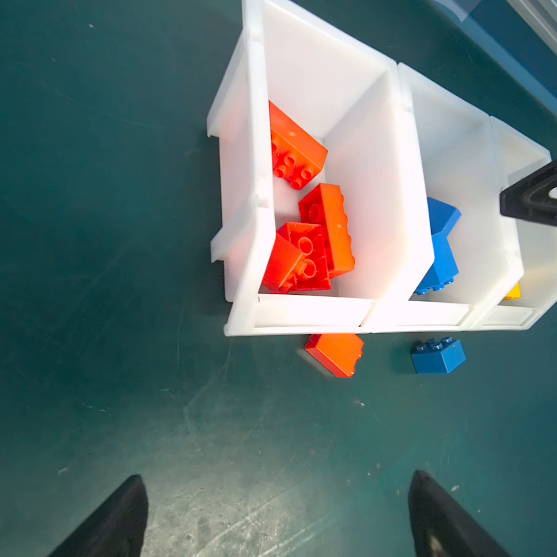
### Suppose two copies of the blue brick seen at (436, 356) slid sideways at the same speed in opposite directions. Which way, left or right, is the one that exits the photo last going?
Left

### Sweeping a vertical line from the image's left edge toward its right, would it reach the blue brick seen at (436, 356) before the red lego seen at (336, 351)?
No

